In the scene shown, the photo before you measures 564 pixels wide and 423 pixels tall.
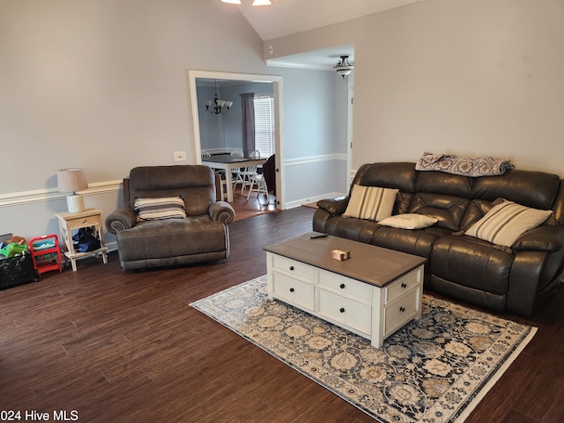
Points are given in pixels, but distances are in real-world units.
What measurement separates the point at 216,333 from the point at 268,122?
672 cm

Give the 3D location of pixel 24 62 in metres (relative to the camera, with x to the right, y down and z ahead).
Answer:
(-2.56, -1.48, 3.85)

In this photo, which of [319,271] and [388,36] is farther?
[388,36]

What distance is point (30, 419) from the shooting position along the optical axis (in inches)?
78.9

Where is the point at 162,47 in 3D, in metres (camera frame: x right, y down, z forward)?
(-1.48, -2.03, 4.80)

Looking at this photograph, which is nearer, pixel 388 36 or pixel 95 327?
pixel 95 327

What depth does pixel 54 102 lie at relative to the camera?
4072 millimetres

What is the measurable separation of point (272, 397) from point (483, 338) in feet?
4.95

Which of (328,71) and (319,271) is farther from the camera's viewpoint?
(328,71)

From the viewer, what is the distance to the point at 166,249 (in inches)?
154

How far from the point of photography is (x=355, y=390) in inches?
83.9

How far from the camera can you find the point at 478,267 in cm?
293

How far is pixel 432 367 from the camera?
7.57ft

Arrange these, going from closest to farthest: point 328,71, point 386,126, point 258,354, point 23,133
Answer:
1. point 258,354
2. point 23,133
3. point 386,126
4. point 328,71

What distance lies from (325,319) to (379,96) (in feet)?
9.84

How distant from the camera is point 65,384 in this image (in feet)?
7.42

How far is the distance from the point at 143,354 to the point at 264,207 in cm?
453

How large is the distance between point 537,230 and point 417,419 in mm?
1837

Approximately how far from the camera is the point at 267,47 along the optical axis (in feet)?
19.2

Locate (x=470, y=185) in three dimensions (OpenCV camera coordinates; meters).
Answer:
(1.79, -0.25, 3.68)

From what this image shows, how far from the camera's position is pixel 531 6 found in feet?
11.2

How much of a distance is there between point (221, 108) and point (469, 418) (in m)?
8.19

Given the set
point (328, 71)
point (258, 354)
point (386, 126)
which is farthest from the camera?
point (328, 71)
